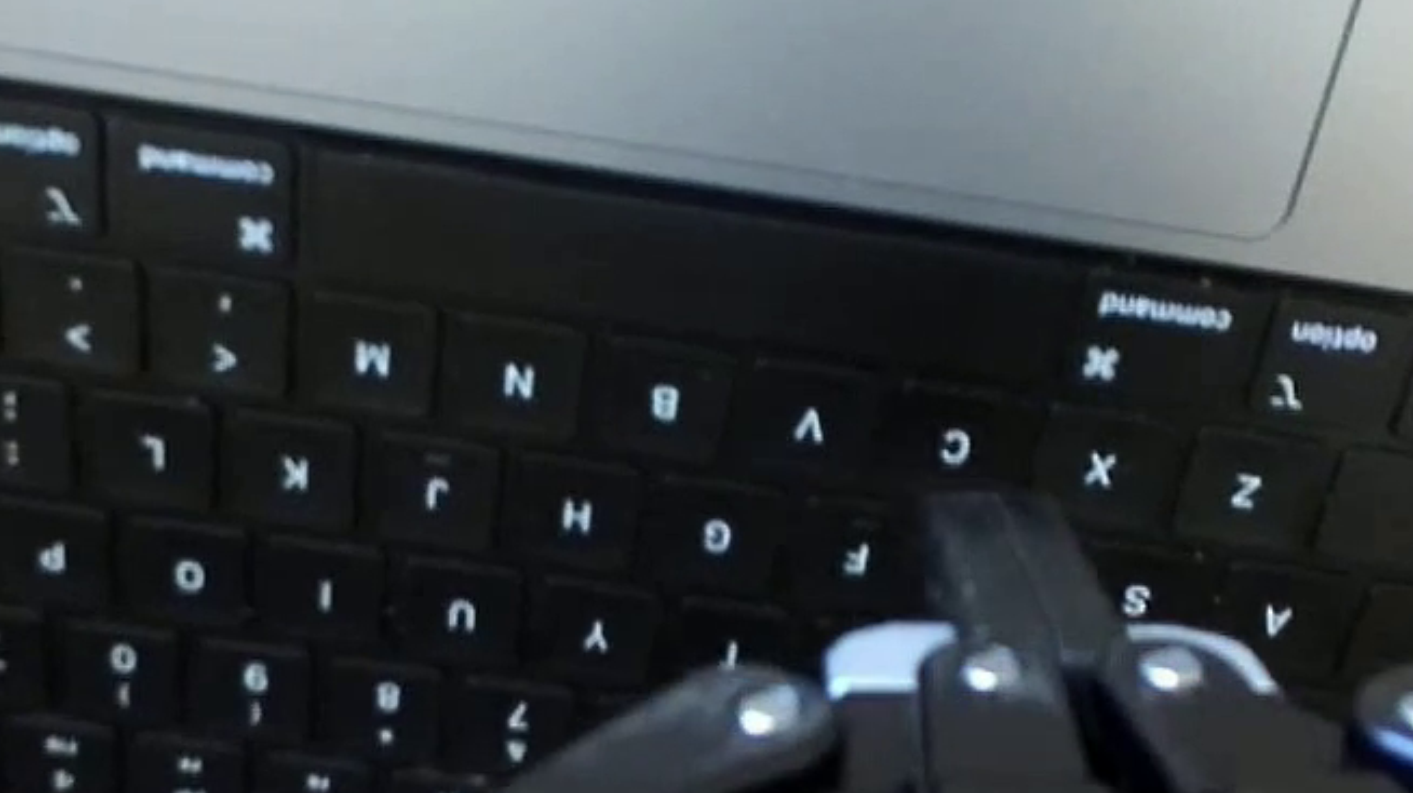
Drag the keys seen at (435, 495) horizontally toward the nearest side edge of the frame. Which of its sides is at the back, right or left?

Right.

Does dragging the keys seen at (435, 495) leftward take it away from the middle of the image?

Yes.

